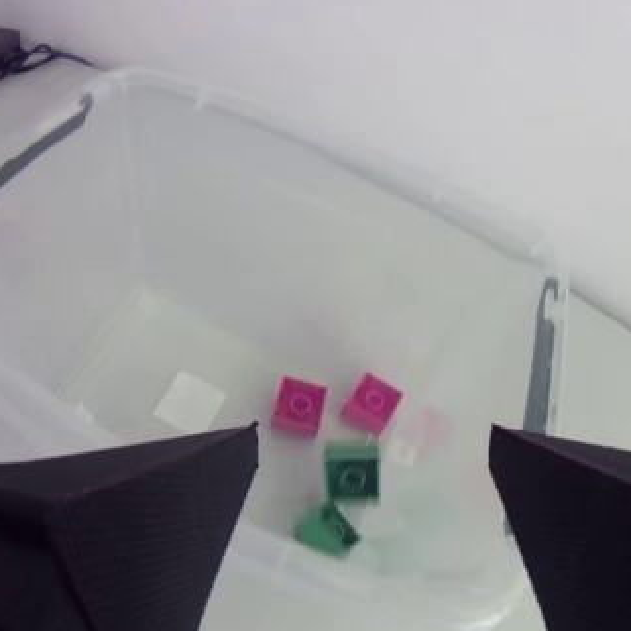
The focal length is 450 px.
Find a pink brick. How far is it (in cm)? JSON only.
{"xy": [368, 411], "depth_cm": 30.3}
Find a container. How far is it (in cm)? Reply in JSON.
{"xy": [181, 254], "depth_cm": 29.5}
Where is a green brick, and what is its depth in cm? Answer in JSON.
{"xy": [350, 458], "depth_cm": 24.4}
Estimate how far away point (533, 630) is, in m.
0.253
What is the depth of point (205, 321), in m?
0.329
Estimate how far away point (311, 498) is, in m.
0.275
